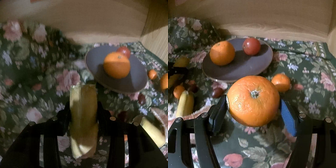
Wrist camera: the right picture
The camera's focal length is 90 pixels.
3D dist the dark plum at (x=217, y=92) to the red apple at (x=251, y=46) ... 138 mm
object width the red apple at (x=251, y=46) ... 47 mm
